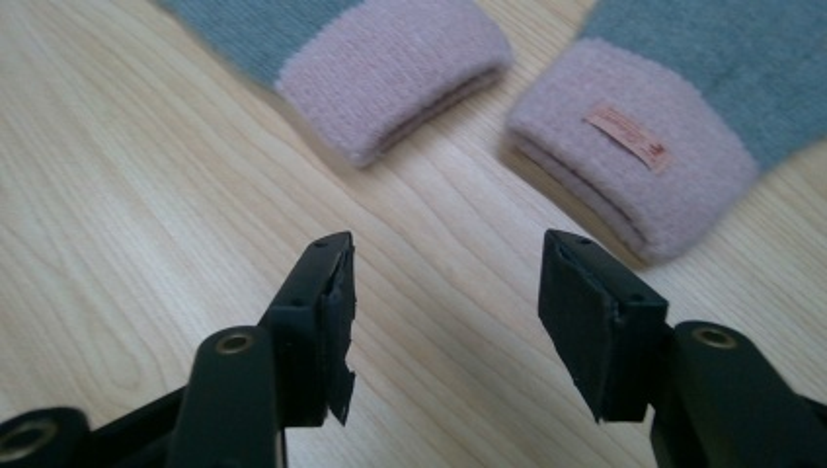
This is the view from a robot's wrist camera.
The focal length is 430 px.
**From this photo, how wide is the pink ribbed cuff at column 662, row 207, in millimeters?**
Something like 81 millimeters.

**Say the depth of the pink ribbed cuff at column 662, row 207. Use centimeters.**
About 14.5 centimeters.

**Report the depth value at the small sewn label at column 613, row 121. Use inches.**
Somewhere near 6.0 inches.

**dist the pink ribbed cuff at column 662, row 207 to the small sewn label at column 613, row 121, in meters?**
~0.035 meters

